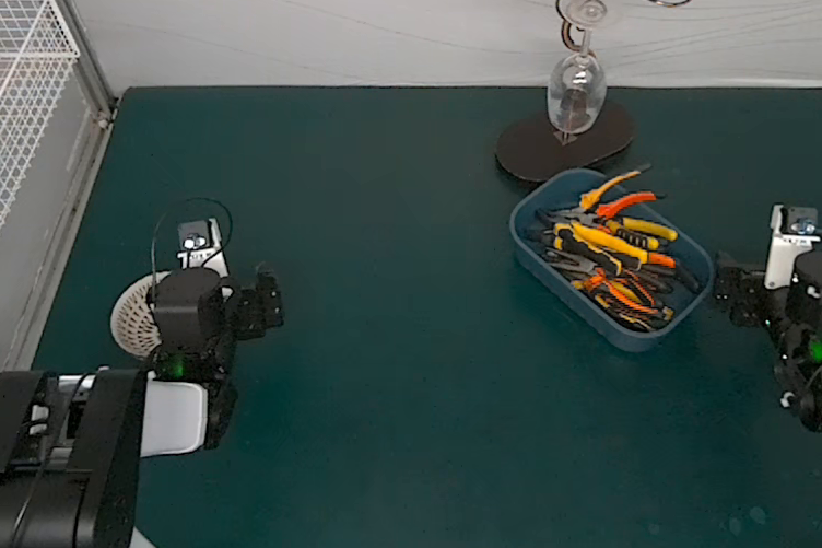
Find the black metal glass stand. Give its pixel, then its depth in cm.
(530, 154), 115.2 cm
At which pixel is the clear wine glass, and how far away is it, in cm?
(575, 90), 100.9 cm
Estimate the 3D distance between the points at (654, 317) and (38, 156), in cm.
67.9
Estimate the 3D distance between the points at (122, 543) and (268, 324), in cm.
42.1
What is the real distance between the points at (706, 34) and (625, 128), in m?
0.192
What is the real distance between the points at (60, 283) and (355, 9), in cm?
53.6
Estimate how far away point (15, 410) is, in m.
0.496
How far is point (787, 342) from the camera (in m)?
0.771
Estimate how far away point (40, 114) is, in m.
0.767
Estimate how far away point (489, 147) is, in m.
1.154
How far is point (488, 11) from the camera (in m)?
1.158
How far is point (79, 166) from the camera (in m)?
1.209
